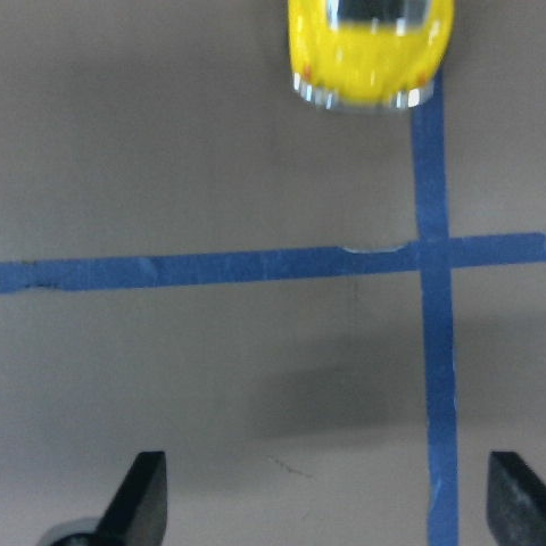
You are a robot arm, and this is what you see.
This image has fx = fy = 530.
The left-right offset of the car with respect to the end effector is 0.4 inches to the right.
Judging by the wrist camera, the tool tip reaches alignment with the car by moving up.
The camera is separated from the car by 5.3 inches.
